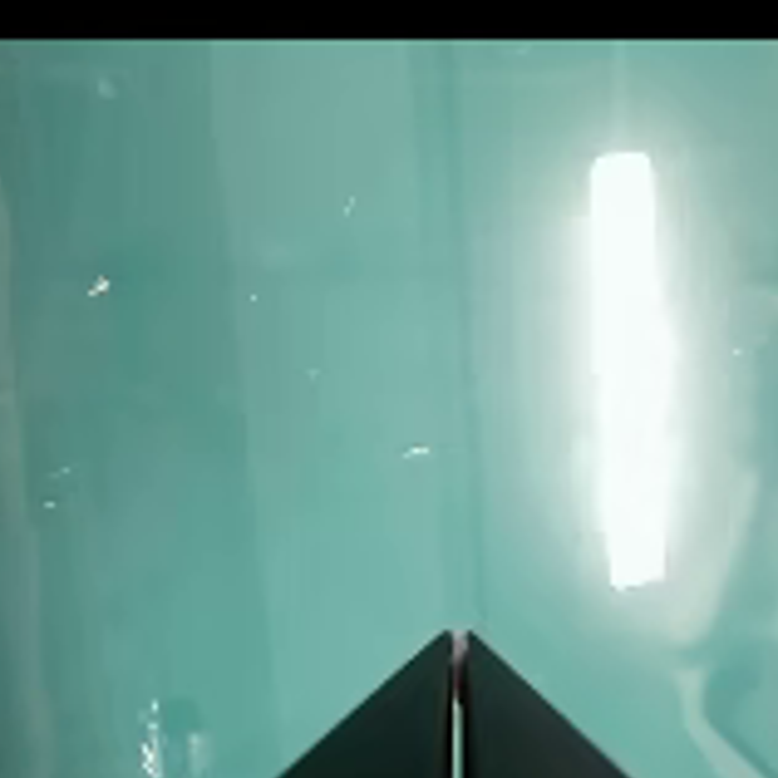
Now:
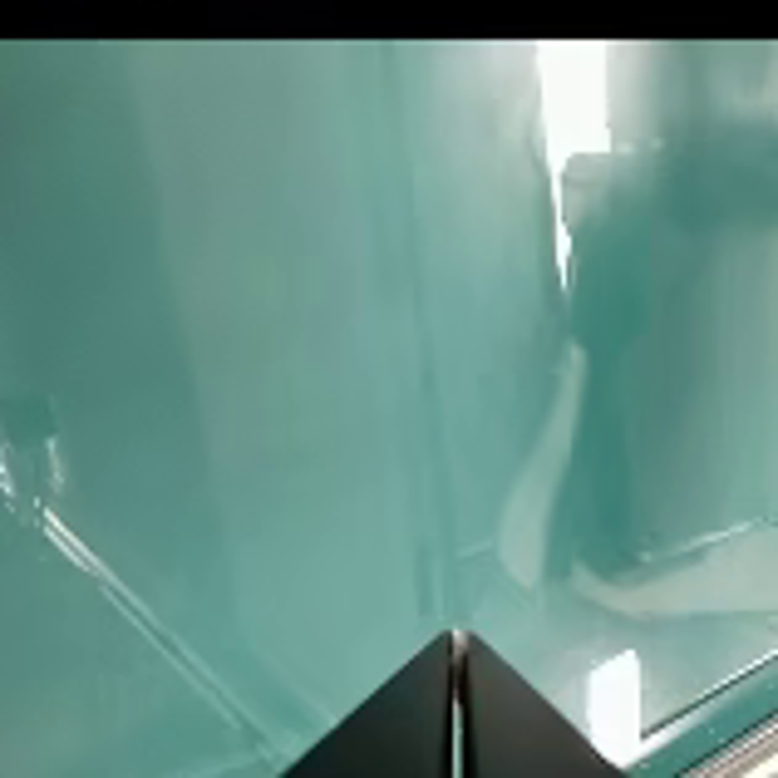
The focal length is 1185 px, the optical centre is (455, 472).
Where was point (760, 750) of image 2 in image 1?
out of view
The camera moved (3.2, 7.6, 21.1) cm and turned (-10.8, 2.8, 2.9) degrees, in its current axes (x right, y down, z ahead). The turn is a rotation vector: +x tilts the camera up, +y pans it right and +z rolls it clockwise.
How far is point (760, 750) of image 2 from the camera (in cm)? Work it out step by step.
Match in image 1: out of view, so can't triangulate
Depth ~ 47.7 cm
